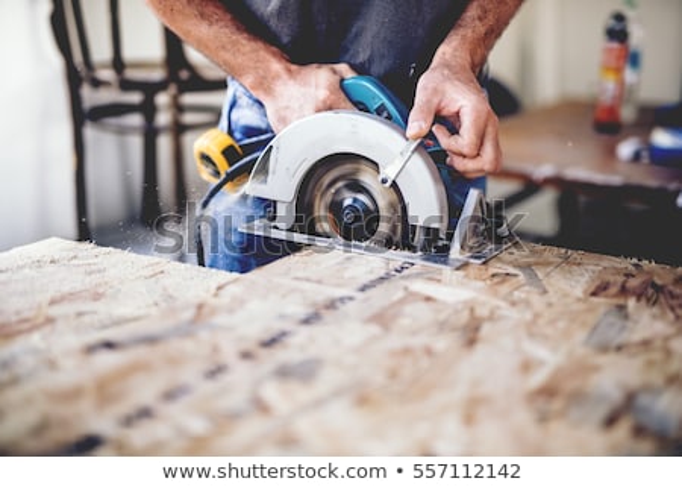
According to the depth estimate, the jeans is 131 centimeters from the camera.
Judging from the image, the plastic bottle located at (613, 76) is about 23 centimeters long.
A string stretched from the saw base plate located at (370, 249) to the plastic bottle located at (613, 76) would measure 115 centimeters.
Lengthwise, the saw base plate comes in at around 29 centimeters.
